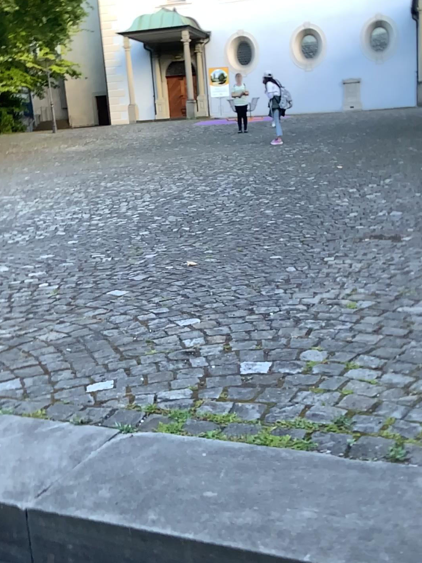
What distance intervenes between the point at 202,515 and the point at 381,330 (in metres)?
1.25

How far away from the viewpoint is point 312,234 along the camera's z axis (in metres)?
4.38

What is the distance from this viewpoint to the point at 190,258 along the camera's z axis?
3.95m

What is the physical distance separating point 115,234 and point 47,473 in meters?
3.58

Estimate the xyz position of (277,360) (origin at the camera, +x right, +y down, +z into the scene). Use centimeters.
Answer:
(21, 25, 207)

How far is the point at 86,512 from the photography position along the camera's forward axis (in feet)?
4.24

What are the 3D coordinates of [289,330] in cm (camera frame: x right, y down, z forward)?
(29, 18, 238)

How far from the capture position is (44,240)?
493 cm

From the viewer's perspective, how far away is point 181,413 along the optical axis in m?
1.72

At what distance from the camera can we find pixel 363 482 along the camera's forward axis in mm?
1275

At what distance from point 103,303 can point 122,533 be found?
6.18 feet

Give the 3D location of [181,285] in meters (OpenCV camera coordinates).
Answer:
(-0.15, 0.02, 3.28)

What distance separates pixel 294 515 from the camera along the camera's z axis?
119cm

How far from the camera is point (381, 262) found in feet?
11.3

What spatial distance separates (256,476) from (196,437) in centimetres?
26

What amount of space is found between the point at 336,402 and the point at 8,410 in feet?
3.06

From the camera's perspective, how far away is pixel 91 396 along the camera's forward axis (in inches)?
75.0
